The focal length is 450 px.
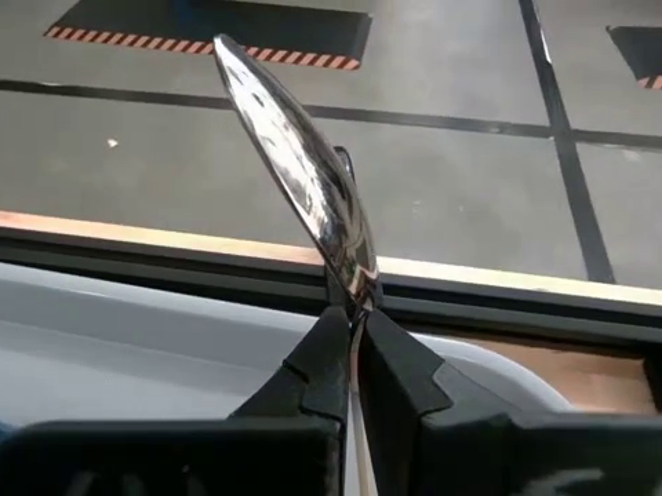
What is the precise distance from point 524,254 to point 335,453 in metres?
1.42

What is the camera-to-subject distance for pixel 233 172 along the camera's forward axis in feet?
4.71

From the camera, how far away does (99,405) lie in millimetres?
191

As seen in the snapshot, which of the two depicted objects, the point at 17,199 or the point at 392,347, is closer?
the point at 392,347

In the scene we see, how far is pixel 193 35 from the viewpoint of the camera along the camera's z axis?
1.98 meters

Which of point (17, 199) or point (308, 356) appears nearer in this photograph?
point (308, 356)

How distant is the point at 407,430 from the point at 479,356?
132 millimetres

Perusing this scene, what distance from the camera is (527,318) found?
206 mm

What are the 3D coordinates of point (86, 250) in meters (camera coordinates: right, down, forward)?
(-0.127, 0.001, 0.224)

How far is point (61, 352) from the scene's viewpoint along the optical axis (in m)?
0.20

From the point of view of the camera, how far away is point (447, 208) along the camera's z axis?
4.734ft

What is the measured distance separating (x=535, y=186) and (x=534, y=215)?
138 millimetres

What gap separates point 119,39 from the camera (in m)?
1.95

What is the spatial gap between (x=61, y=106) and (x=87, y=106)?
0.10 metres

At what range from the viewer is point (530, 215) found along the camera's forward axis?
143.0cm

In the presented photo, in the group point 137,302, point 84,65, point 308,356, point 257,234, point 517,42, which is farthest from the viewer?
point 517,42

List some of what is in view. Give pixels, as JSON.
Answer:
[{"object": "spoon", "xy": [294, 145]}]

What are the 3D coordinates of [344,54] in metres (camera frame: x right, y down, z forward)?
(0.054, -0.829, 1.910)
